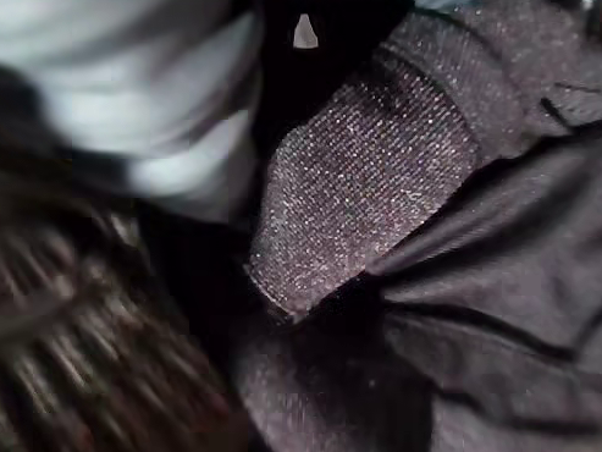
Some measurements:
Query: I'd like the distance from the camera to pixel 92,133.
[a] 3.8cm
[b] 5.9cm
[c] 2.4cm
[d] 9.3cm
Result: [b]
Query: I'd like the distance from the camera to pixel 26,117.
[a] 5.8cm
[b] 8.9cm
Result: [a]
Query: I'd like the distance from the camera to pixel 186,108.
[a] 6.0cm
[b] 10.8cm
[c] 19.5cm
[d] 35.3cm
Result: [a]
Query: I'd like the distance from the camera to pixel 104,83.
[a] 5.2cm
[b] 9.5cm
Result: [a]
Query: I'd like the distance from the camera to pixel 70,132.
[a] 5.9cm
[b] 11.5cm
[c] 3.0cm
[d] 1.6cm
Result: [a]
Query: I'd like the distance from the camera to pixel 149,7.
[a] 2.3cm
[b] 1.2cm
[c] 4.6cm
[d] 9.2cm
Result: [c]
